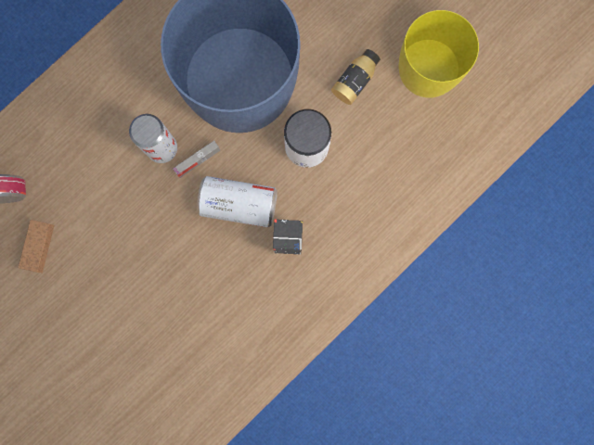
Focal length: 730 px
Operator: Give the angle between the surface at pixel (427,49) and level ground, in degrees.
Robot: 0
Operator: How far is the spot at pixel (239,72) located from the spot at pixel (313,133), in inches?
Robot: 8
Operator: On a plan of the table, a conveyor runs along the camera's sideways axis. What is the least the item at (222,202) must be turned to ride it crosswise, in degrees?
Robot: 81
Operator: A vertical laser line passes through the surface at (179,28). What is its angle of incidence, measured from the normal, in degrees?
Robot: 88
